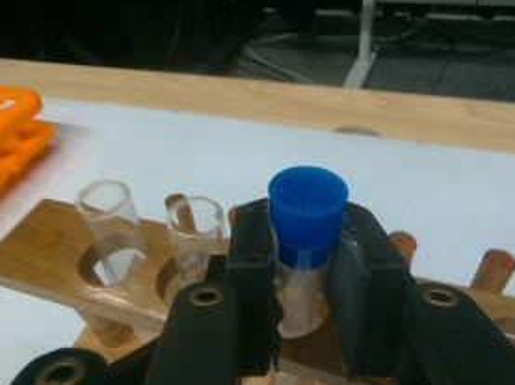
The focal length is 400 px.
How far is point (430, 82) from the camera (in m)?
1.486
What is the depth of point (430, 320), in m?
0.064
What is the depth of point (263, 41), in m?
1.882
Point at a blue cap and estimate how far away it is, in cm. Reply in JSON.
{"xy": [307, 190], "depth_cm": 7.4}
